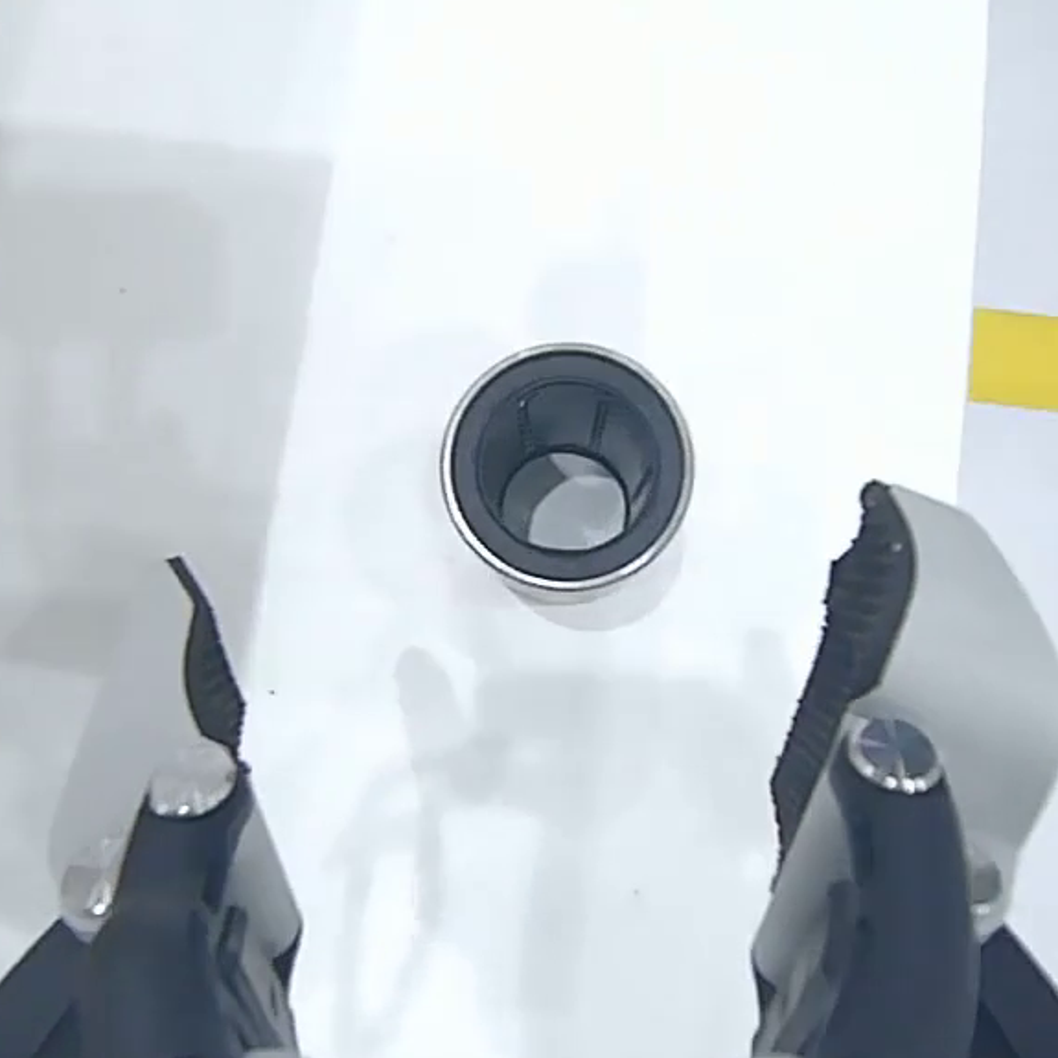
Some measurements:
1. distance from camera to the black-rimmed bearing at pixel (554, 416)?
approx. 20.1 centimetres
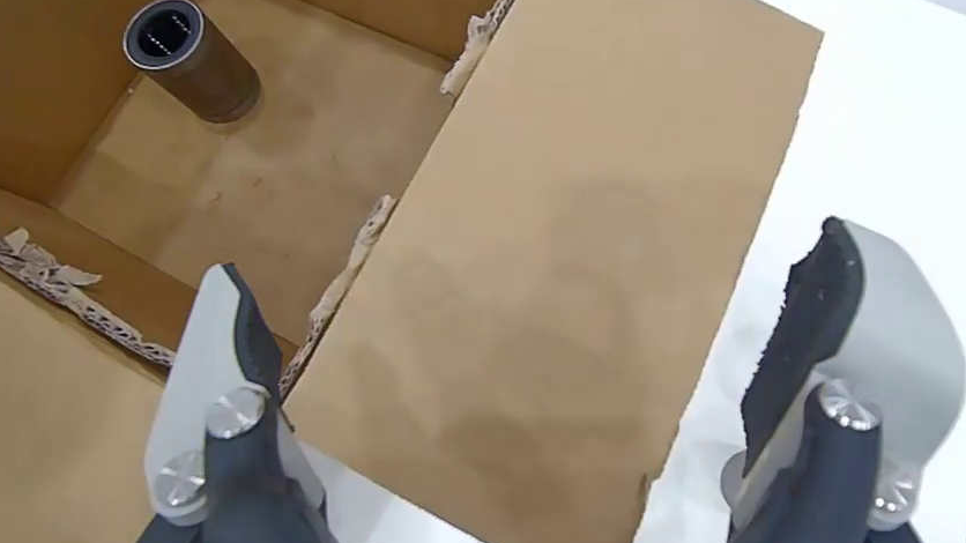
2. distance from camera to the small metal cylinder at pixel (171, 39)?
approx. 34.3 centimetres
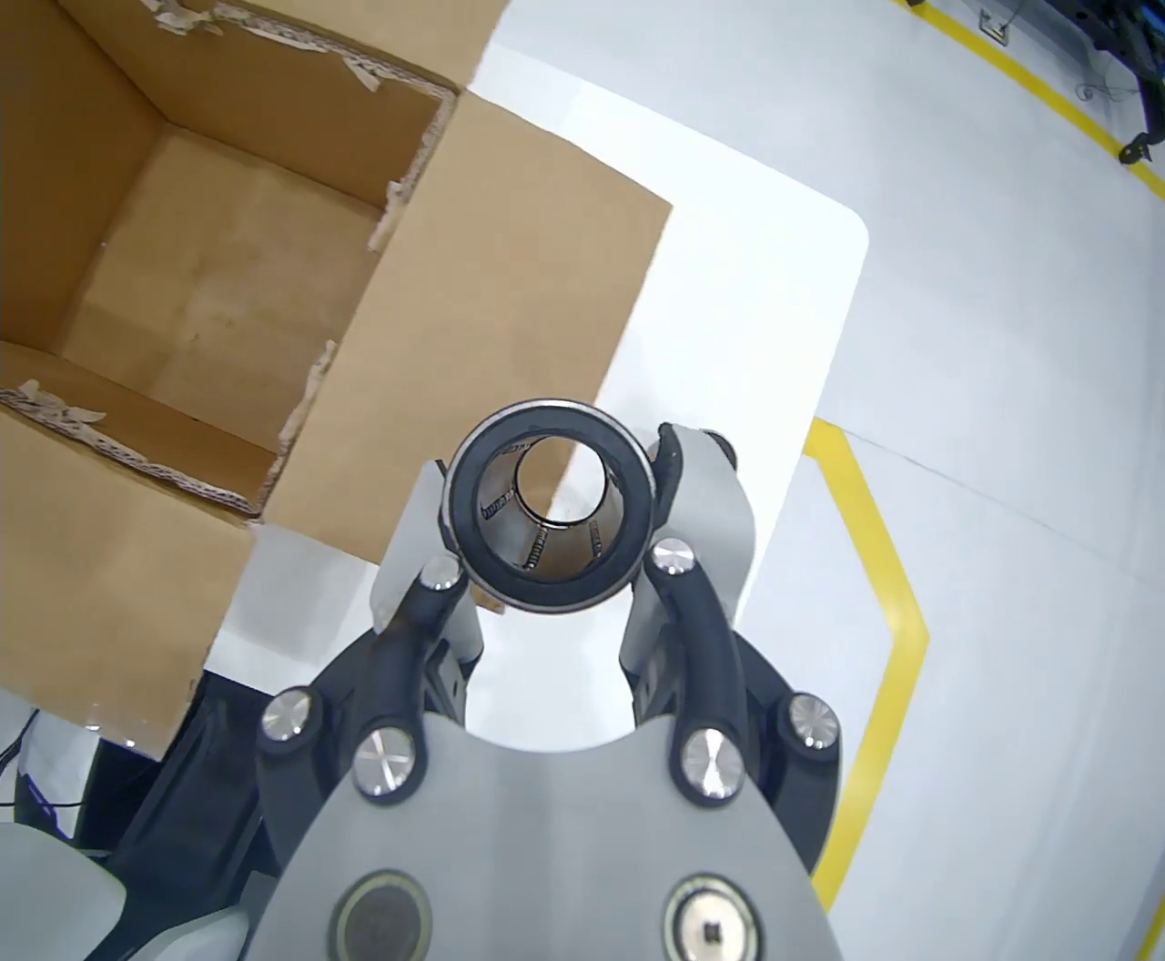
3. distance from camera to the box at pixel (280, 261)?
approx. 34.0 centimetres
